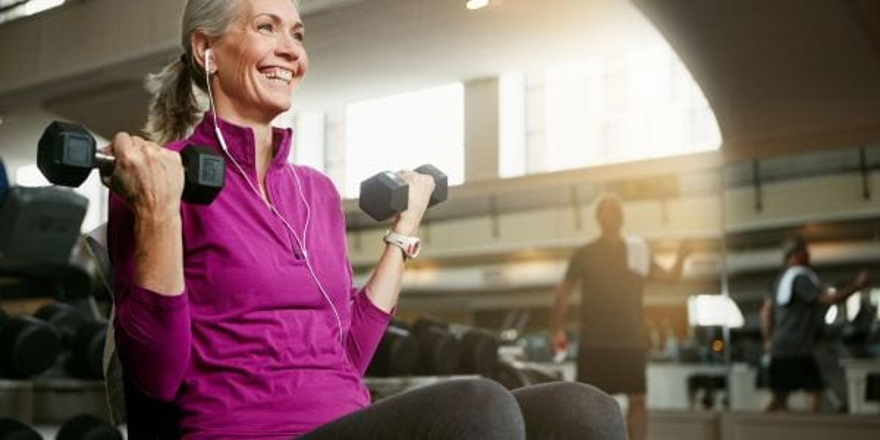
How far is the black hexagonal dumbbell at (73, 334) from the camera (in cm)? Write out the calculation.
Edge pixels: (69, 303), (70, 376)
True span ≈ 21.8 cm
Apparent span = sqrt((70 - 69)^2 + (376 - 303)^2) = 73 px
Focal length ≈ 980 px
Distance from the camera = focal length * true span / apparent span = 980 * 21.8 / 73 = 292.7 cm
